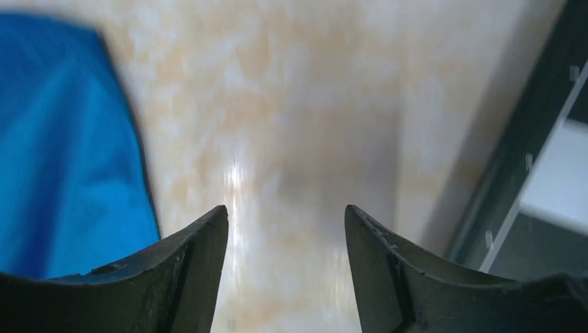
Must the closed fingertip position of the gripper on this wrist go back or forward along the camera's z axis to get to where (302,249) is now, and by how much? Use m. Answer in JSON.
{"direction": "forward", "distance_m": 0.028}

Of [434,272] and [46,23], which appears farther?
[46,23]

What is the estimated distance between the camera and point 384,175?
15.7 centimetres

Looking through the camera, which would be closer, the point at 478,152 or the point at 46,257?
the point at 478,152

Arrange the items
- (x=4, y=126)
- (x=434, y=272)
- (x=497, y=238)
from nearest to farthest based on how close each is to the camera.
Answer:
(x=434, y=272)
(x=497, y=238)
(x=4, y=126)

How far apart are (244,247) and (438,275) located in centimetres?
13.9

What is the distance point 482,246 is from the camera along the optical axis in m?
0.130

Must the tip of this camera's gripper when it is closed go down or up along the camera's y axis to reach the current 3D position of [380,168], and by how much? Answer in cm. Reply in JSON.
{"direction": "up", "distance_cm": 2.1}

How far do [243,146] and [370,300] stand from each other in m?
0.111

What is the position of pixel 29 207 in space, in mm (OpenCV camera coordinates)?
(-204, 30, 228)

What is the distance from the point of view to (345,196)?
16.4 cm

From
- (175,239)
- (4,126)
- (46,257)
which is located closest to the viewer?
(175,239)

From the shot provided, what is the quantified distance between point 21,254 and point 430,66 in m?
0.323

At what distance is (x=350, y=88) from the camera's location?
0.510 feet

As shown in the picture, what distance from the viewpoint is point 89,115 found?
20.2cm

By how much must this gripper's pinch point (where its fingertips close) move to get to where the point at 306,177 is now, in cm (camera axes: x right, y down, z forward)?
(1.1, -1.6, 2.1)

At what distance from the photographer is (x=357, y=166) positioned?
160mm

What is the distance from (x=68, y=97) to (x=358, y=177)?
20.0 cm

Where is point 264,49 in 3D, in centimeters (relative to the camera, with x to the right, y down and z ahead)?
(-1.7, -6.6, 16.6)

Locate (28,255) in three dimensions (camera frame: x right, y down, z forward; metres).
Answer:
(-0.212, 0.070, 0.237)

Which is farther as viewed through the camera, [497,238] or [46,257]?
[46,257]

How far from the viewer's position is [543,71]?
11.5 cm

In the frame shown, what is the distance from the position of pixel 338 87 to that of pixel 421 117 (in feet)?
0.147

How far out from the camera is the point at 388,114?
15.2 cm

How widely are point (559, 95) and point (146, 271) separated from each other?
0.153 metres

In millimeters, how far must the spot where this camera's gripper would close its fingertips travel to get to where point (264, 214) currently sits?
35

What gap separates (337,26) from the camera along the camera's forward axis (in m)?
0.153
